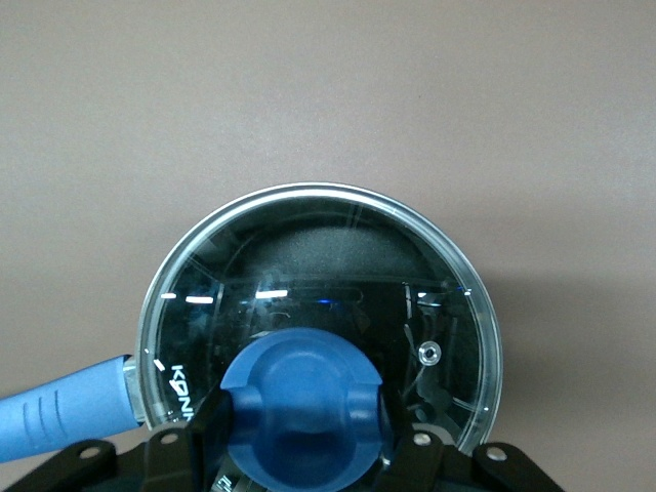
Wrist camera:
* **estimated depth of the point at [429, 196] (centimeters):** 26.4
* **depth of the point at [596, 87] (centimeters):** 25.6
* **the point at [609, 322] depth estimate (centimeters):** 26.4
* **more remote of the point at [148, 405] and the point at [392, 167]:** point at [392, 167]
